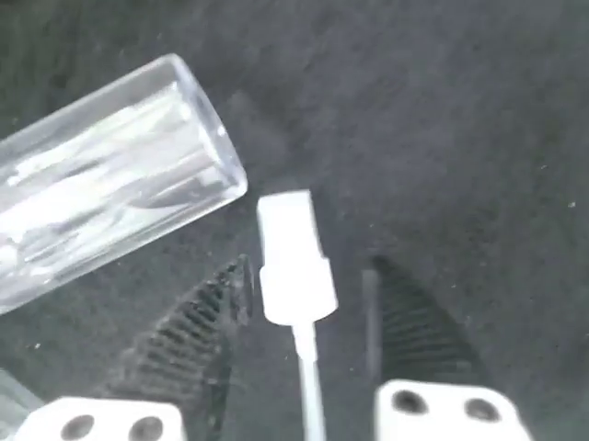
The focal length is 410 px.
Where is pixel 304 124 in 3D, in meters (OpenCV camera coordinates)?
(0.001, -0.033, 0.142)

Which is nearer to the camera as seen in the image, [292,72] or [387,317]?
[387,317]

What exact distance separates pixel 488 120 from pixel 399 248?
0.182 feet

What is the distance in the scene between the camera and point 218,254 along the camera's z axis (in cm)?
15.1

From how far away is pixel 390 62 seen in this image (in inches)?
5.51

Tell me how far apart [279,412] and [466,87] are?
0.478 ft

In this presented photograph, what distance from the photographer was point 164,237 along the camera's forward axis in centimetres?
14.7

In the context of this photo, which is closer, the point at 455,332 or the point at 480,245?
the point at 455,332

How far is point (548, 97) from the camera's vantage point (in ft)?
0.488

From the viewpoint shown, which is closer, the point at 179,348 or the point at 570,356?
the point at 179,348

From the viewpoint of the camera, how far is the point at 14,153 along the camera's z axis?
134mm

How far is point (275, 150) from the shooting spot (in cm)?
14.3

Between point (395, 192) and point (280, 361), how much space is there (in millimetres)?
81

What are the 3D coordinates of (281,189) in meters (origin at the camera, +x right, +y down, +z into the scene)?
(-0.007, -0.011, 0.147)

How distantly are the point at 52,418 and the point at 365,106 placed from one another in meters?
0.121

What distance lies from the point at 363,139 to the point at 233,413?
0.123 meters

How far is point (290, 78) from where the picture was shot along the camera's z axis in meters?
0.138

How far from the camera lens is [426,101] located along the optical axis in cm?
14.4

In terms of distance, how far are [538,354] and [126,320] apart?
0.168 m

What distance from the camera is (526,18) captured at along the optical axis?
0.462 ft

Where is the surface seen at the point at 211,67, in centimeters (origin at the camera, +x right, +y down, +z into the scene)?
(-2.9, -5.0, 13.5)
